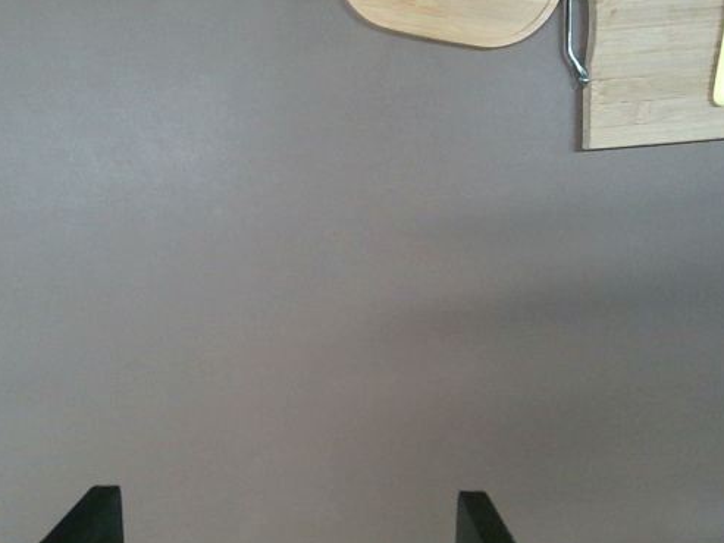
Tell me the distance from the viewpoint to the spot at (x=523, y=398). Give it in inches. Leave out the unit.
Answer: 25.4
Tell me the distance from the viewpoint to the spot at (x=476, y=379). Give it in inches. Leave out the unit.
Answer: 25.0
Tell me the distance from the viewpoint to the spot at (x=555, y=81). Give it in inches. Leave out the unit.
Answer: 23.3
Tell me the distance from the viewpoint to the spot at (x=614, y=175). Give it in inches. Leave out the unit.
Answer: 24.1
Tell me the distance from the viewpoint to the spot at (x=153, y=454). Give it in inches. Leave out the unit.
Answer: 24.4
Tell me the distance from the viewpoint to the spot at (x=445, y=407). Give it in inches. Leave out the unit.
Answer: 25.1
What is the depth value of the spot at (x=643, y=128) (inches)? Leave out the unit.
Answer: 23.3
